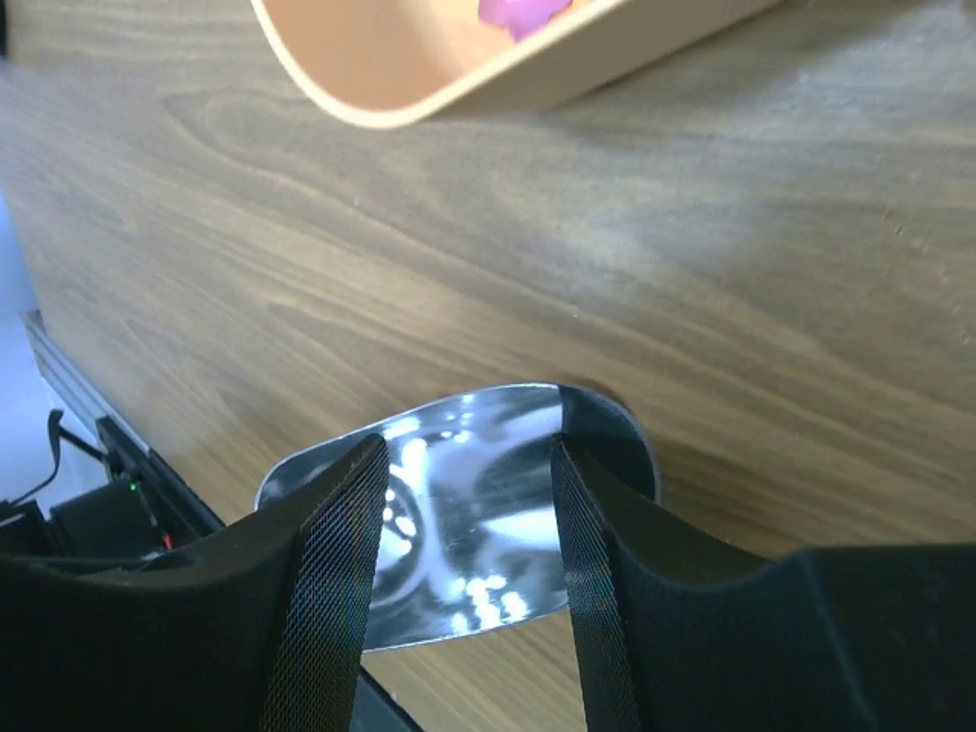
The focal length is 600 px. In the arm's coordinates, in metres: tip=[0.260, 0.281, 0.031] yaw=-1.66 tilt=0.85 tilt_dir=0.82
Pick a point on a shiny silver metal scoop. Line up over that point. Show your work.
Shiny silver metal scoop: pixel (468, 563)
Spot straight below the gripper: (479, 441)
Error right in the picture ≈ 0.000 m
Error up in the picture ≈ -0.035 m
Picture right, in the arm's axes = (cos(yaw), sin(yaw)) = (cos(-1.66), sin(-1.66)) = (-0.089, -0.996)
Picture up, in the arm's axes = (-sin(yaw), cos(yaw)) = (0.996, -0.089)
Move = error right × picture right + error up × picture up = 0.000 × (-0.089, -0.996) + (-0.035) × (0.996, -0.089) = (-0.035, 0.003) m
New position = tip + move = (0.260, 0.281) + (-0.035, 0.003) = (0.225, 0.284) m
Length of the move = √((-0.035)² + 0.003²) = 0.035 m
Lined up before the move (within 0.02 m)? 0.035 ≥ 0.02, so no
